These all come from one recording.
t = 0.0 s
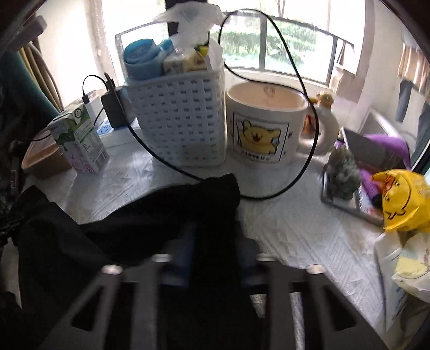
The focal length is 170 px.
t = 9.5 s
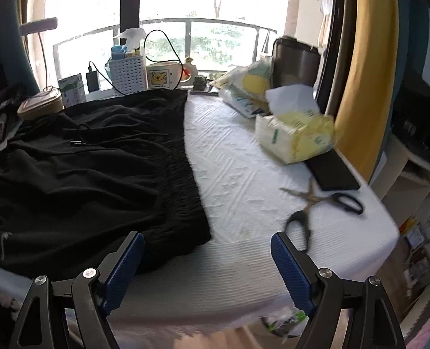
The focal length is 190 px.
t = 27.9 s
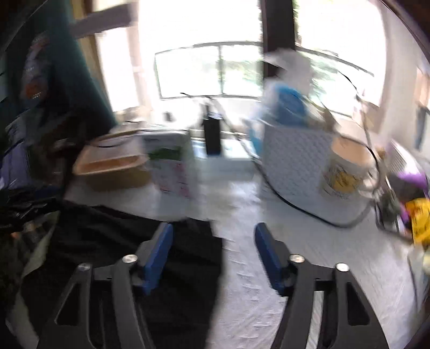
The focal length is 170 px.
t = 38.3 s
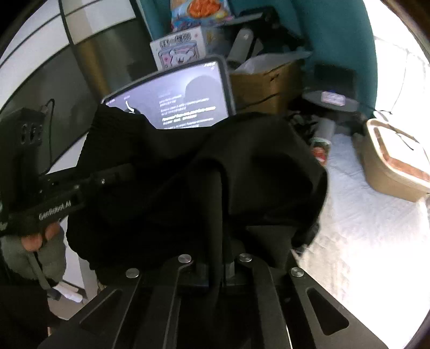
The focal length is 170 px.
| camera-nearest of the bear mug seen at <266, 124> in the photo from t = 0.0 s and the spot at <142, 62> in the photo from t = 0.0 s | the spot at <142, 62> in the photo from t = 0.0 s |
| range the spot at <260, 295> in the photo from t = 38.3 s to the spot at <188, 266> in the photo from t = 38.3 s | 1.4 inches |
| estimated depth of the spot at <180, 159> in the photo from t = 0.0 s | 7.5 inches |
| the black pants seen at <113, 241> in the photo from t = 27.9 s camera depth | 6.7 inches |
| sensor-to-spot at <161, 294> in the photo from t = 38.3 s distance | 1.9 inches |
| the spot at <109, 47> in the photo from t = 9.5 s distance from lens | 56.5 inches |
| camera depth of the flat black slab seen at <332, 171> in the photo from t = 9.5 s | 8.8 inches |
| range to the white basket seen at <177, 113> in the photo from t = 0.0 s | 5.7 inches |
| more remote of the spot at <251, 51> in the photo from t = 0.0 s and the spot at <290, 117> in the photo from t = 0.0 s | the spot at <251, 51> in the photo from t = 0.0 s |
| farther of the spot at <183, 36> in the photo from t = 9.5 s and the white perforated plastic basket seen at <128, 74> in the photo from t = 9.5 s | the spot at <183, 36> in the photo from t = 9.5 s |
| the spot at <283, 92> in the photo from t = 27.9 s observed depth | 5.5 inches |
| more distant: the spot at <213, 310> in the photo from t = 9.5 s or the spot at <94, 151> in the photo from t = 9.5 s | the spot at <94, 151> in the photo from t = 9.5 s |
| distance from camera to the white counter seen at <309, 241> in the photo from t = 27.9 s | 6.7 inches |
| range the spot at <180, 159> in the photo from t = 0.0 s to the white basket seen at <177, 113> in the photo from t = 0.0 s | 2.3 inches |
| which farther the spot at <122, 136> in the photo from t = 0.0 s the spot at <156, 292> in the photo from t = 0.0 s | the spot at <122, 136> in the photo from t = 0.0 s |
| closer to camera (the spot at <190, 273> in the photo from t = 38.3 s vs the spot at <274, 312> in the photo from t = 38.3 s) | the spot at <274, 312> in the photo from t = 38.3 s |
